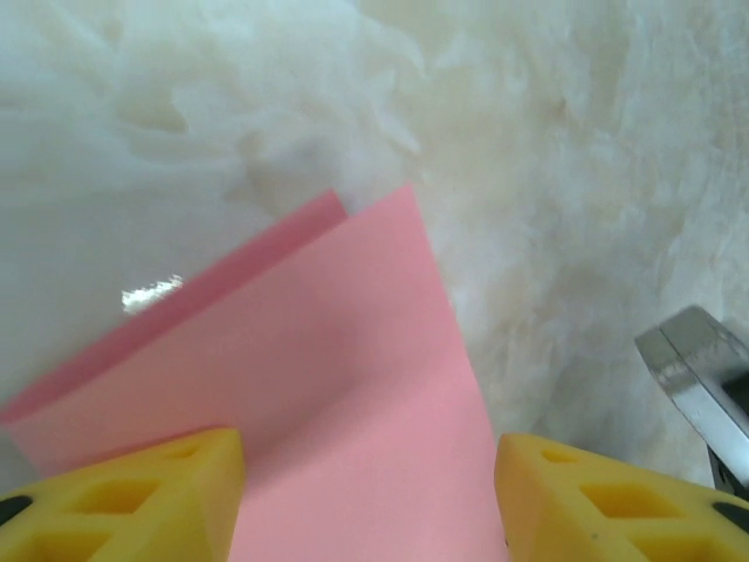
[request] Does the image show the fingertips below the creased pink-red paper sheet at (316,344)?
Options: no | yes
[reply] yes
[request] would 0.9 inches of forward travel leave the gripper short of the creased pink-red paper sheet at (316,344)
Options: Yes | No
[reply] Yes
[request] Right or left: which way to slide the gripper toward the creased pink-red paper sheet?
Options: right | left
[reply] left
